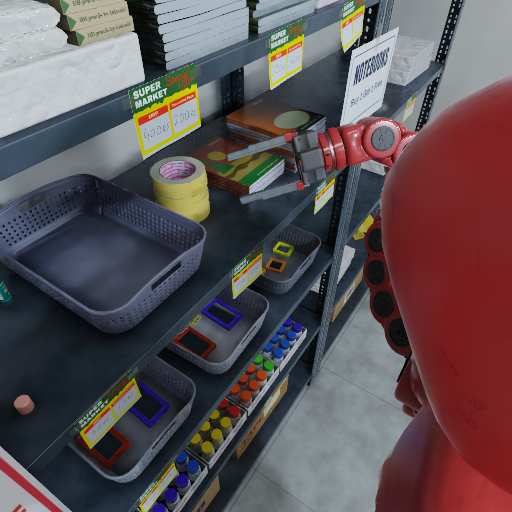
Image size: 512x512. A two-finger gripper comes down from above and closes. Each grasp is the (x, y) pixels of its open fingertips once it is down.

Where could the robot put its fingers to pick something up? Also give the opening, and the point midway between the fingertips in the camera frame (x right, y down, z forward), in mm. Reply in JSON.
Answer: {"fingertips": [[11, 417], [40, 396]], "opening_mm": 43, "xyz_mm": [-335, 220, 599]}

